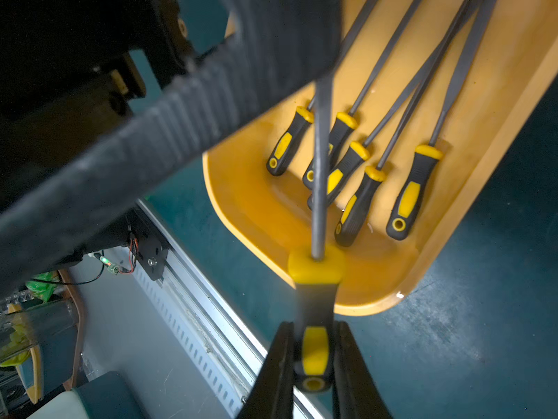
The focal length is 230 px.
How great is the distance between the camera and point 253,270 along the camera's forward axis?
258mm

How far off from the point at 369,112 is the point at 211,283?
9.94 inches

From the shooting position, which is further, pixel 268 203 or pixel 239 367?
pixel 239 367

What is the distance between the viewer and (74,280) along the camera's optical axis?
58.6cm

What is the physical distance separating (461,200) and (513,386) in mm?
140

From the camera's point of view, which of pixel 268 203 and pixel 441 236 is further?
pixel 268 203

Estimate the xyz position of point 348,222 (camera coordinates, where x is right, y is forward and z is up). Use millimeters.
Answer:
(54, 176, -9)

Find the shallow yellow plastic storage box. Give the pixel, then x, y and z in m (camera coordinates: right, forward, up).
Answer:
(256, 214), at (-0.016, 0.178, -0.003)

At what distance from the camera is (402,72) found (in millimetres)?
153

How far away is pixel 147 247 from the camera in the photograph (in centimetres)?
35.9

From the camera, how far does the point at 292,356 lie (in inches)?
2.90

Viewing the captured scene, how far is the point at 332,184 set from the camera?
18.0 centimetres

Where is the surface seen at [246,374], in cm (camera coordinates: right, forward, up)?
(-3.6, 27.9, -17.8)

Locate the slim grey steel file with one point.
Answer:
[317, 290]

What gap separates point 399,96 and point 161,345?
1.478 feet

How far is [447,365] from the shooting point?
157mm

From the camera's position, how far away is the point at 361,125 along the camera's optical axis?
0.172 meters

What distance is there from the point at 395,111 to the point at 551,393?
189mm

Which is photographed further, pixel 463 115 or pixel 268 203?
pixel 268 203
